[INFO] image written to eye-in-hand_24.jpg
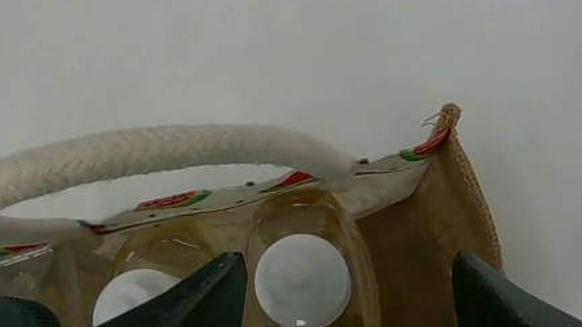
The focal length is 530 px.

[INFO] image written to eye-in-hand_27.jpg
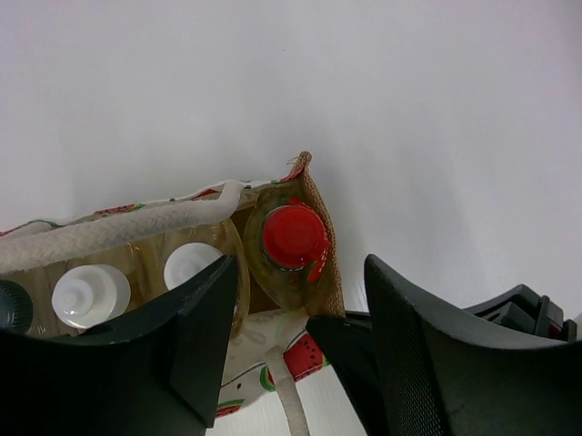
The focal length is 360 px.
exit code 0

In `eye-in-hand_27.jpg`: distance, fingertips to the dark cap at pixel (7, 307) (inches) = 5.6
